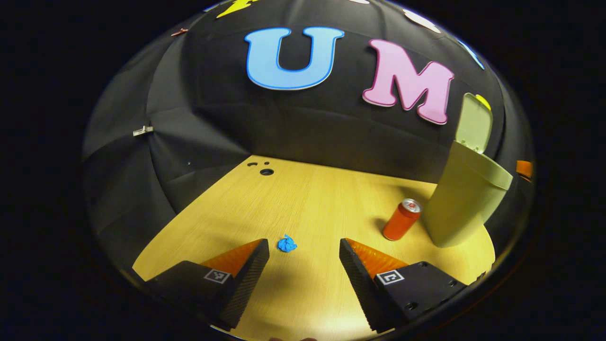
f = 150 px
Q: how about the point at 326,213, is it farther than 20 cm from the camera
Reply YES or NO.
A: YES
Q: I wonder if the point at 288,63 is further away from the camera than the point at 423,173. Reply YES or NO.
A: NO
Q: how far is the point at 268,263 from the point at 326,213 in real life
(Unit: cm)
A: 21.2 cm
